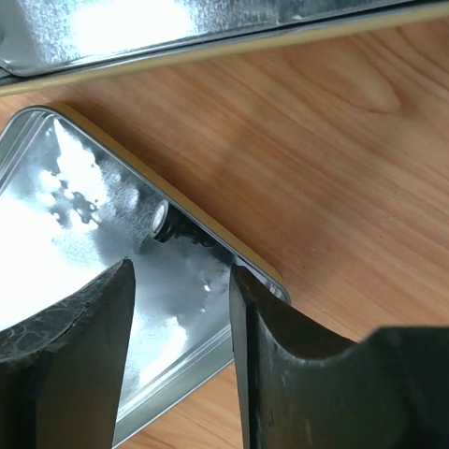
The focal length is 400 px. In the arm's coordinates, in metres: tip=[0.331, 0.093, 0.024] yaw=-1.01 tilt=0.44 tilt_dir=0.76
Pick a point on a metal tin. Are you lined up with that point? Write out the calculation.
Metal tin: at (58, 212)
Where the gripper would land: (183, 258)
Gap right in the picture ~ -0.049 m
Gap up in the picture ~ 0.018 m
Picture right, in the arm's axes = (cos(yaw), sin(yaw)) = (cos(-1.01), sin(-1.01)) = (0.532, -0.847)
Picture up, in the arm's axes = (-sin(yaw), cos(yaw)) = (0.847, 0.532)
Move = gap right * picture right + gap up * picture up = -0.049 * (0.532, -0.847) + 0.018 * (0.847, 0.532) = (-0.011, 0.051) m
Target = tip + move = (0.331, 0.093) + (-0.011, 0.051) = (0.320, 0.144) m
Distance to move = sqrt((-0.011)**2 + 0.051**2) = 0.052 m
Lined up (within 0.02 m)? 0.052 >= 0.02, so no
